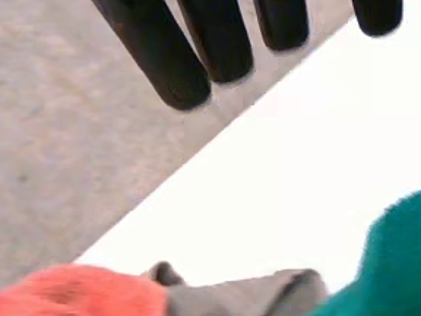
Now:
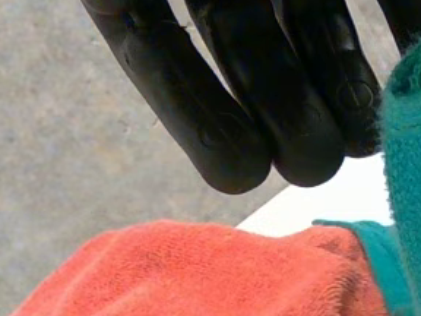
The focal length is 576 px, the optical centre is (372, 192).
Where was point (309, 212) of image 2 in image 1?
[132, 251]
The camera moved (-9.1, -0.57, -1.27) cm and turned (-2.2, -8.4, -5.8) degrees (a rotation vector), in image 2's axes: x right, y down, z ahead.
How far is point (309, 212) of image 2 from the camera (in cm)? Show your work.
Same point in image 1: (132, 251)
Lens distortion: small
Without the rotation = (132, 251) rotated by (2.2, 8.4, 5.8) degrees = (223, 207)
Parallax in x = 223 - 309 = -86 px
Pixels from centre = 223 - 372 = -149 px
Depth = (focal length × move right - pixels from centre × move ahead) / parallax = (576 × (-9.1) - (-149) × (-1.27)) / (-86) = (-5241.6 - 189.23) / (-86) = -5430.83 / (-86) = 63.1 cm
